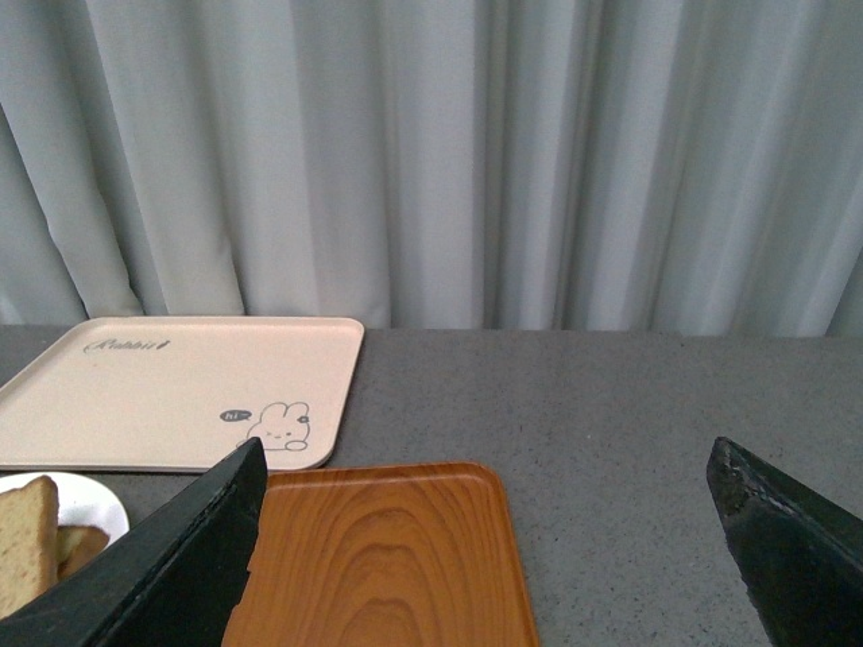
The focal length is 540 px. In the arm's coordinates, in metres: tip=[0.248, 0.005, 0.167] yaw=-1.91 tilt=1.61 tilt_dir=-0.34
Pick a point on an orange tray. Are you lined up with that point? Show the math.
Orange tray: at (378, 553)
Where the gripper would land, going straight down: below the image
Error right in the image ≈ -0.058 m
Error up in the image ≈ 0.203 m
Image right, in the arm's axes = (cos(yaw), sin(yaw)) = (cos(-1.91), sin(-1.91)) = (-0.333, -0.943)
Image up, in the arm's axes = (-sin(yaw), cos(yaw)) = (0.943, -0.333)
Move = error right × image right + error up × image up = -0.058 × (-0.333, -0.943) + 0.203 × (0.943, -0.333) = (0.211, -0.013) m
New position = tip + move = (0.248, 0.005) + (0.211, -0.013) = (0.459, -0.008) m
Distance to move = √(0.211² + (-0.013)²) = 0.211 m
Lined up (within 0.02 m)? 0.211 ≥ 0.02, so no
